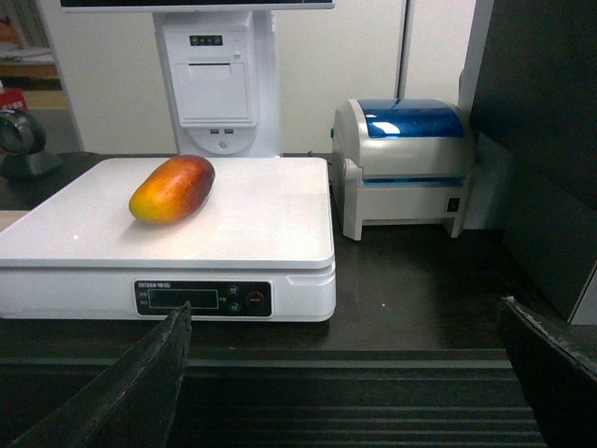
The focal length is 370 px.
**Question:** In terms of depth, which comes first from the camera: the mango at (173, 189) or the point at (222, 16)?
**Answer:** Looks like the mango at (173, 189).

